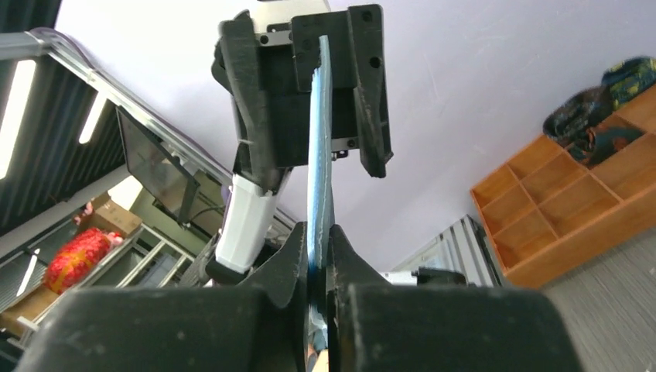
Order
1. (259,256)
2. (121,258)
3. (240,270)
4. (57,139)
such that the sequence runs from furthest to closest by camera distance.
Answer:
(121,258)
(57,139)
(259,256)
(240,270)

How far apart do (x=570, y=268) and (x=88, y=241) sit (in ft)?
13.822

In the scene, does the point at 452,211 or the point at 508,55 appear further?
the point at 452,211

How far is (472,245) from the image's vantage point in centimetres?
65.8

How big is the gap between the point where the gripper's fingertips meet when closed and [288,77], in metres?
0.130

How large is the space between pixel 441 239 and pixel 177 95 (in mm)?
657

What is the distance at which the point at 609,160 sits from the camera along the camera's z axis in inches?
18.07

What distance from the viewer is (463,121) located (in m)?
0.641

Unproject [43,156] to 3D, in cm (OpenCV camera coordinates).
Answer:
(-273.5, -32.5, 323.1)

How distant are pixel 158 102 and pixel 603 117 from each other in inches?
32.40

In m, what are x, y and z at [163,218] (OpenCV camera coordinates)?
(-2.090, 0.374, 4.348)

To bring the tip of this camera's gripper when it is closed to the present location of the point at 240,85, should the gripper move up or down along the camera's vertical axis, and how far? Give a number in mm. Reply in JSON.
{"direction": "up", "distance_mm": 80}

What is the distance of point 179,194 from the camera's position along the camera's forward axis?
0.700 metres

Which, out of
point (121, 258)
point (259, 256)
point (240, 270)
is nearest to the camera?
point (240, 270)

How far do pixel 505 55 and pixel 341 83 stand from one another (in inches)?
19.25

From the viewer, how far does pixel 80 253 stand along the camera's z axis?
11.082ft

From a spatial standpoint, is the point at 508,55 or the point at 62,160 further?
the point at 62,160

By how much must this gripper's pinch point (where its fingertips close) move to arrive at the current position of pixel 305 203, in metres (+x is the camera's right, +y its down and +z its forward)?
(-0.041, 0.013, 0.642)

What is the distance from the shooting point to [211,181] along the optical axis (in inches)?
30.53

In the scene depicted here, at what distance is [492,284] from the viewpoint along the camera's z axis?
55.6 centimetres

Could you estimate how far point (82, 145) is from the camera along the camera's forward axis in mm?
3659

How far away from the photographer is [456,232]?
0.726m

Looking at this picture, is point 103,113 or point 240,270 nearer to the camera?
point 240,270

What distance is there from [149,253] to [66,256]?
2.775 feet

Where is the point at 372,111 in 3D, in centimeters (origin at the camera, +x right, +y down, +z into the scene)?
(2.7, -4.3, 18.5)

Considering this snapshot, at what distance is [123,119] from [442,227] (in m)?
0.699

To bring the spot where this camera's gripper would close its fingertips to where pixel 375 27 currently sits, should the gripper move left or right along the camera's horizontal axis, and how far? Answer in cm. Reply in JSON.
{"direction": "right", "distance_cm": 3.6}
